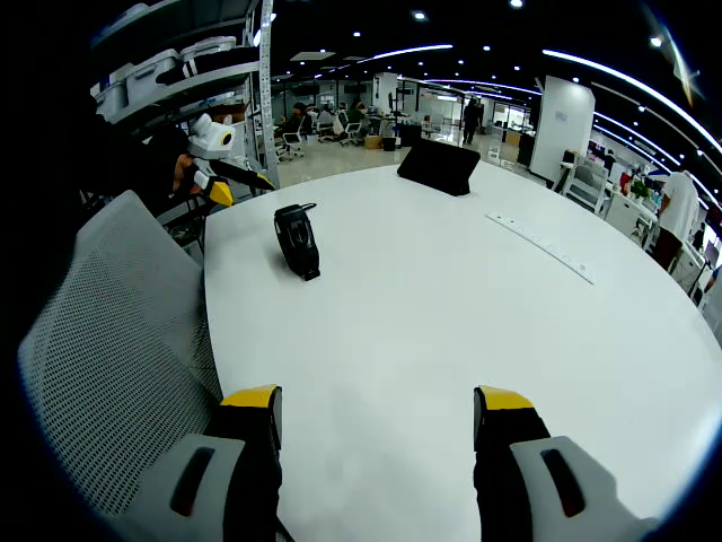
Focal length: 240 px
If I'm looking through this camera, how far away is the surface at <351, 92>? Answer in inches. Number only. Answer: 192.0
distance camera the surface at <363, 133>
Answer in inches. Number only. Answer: 181.3
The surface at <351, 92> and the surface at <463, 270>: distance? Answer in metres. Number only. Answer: 6.629
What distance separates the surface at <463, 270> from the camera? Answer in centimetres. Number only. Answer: 35.6
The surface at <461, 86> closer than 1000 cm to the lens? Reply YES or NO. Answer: YES
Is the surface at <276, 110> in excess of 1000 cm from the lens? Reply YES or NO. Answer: NO
